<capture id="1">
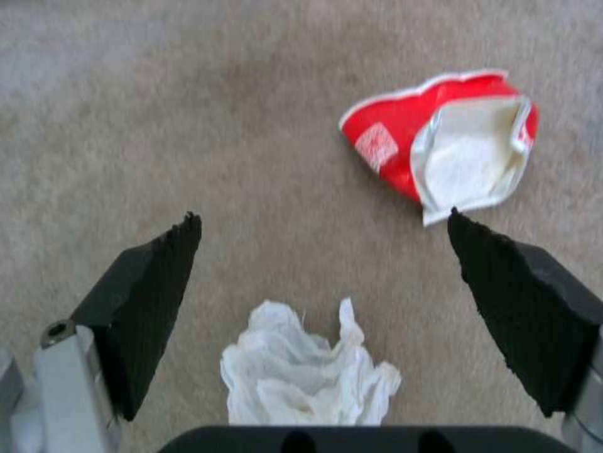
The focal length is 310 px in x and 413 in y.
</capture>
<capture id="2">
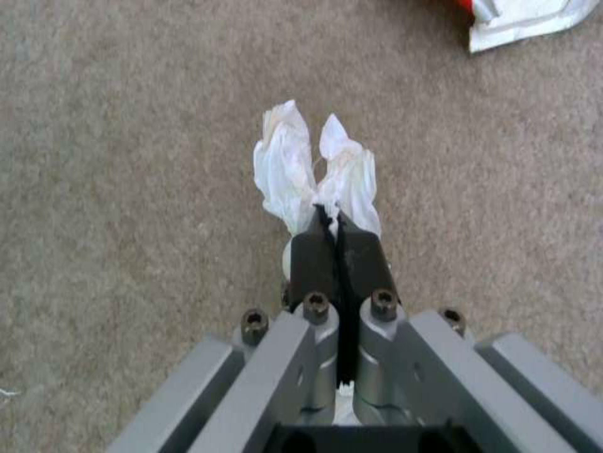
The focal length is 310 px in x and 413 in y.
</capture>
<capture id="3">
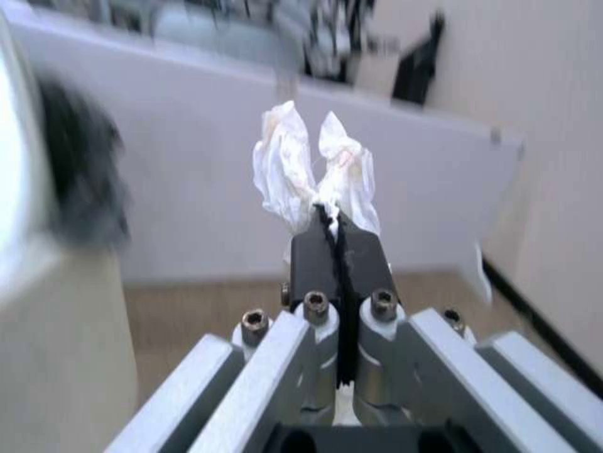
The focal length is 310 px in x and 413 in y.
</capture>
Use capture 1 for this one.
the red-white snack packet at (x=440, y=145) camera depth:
9.2 inches
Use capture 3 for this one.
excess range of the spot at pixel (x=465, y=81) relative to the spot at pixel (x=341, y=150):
45.6 inches
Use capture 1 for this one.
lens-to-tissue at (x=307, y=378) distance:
7.5 inches
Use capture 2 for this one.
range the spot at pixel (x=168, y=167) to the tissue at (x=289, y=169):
2.9 inches
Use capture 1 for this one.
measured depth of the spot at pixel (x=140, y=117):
12.1 inches
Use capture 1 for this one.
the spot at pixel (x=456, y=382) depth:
8.2 inches
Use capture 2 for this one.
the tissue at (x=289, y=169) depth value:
5.4 inches
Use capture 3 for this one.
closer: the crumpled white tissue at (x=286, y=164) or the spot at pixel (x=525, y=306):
The crumpled white tissue at (x=286, y=164)
